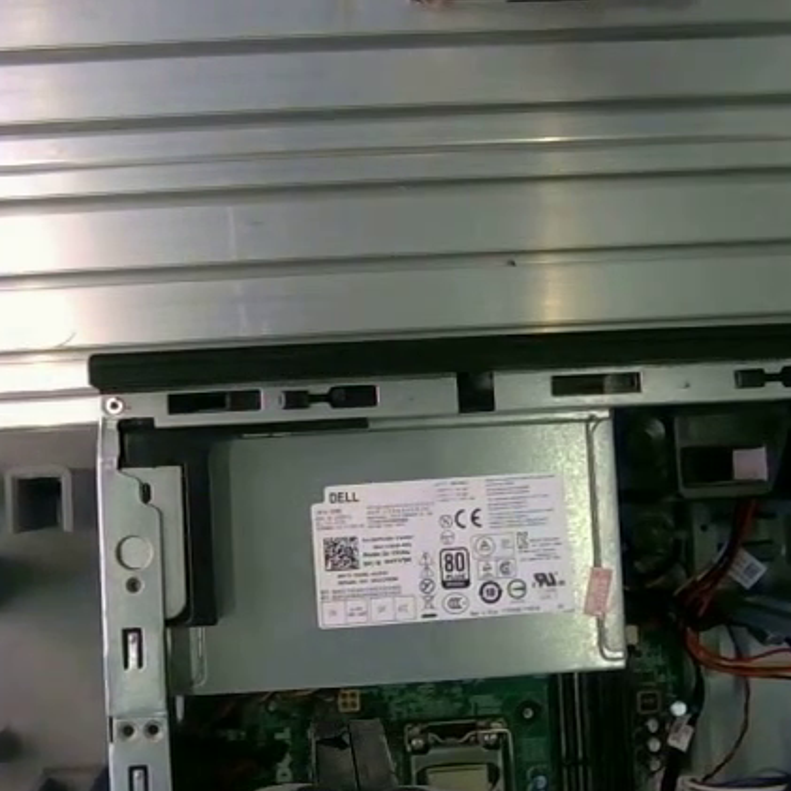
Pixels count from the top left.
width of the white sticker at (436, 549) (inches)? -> around 1.6 inches
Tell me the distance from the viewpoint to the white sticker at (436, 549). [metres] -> around 0.224 metres
